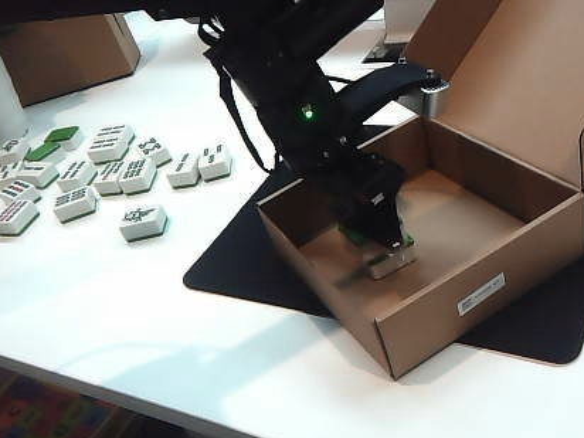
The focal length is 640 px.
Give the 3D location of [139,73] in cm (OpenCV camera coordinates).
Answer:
(-25.9, -24.8, 112.3)

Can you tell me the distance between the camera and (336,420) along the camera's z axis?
44.7 cm

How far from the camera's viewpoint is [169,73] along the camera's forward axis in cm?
108.1

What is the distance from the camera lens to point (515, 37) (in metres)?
0.572

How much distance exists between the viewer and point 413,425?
42.6cm

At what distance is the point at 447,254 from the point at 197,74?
625 millimetres

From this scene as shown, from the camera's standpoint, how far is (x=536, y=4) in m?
0.567

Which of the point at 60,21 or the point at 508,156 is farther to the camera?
the point at 60,21

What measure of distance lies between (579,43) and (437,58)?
0.411 feet

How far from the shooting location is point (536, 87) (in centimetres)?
53.8

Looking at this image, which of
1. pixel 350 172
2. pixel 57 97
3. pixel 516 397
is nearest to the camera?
pixel 516 397

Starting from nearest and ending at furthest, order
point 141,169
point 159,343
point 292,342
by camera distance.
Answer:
point 292,342
point 159,343
point 141,169

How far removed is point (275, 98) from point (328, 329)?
191 mm

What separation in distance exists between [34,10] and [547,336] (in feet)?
1.272

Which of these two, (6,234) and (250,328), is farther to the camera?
(6,234)

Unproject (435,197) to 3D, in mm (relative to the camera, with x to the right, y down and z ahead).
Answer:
(136, -20, 607)

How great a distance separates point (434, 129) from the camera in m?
0.605

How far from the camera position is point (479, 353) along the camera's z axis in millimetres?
456

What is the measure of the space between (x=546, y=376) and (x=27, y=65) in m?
0.976

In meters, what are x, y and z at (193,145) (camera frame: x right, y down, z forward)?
(-0.128, -0.096, 0.849)

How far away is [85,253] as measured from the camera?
0.718 m

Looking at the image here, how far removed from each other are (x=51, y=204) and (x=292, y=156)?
1.522 feet

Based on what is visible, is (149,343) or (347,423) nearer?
(347,423)
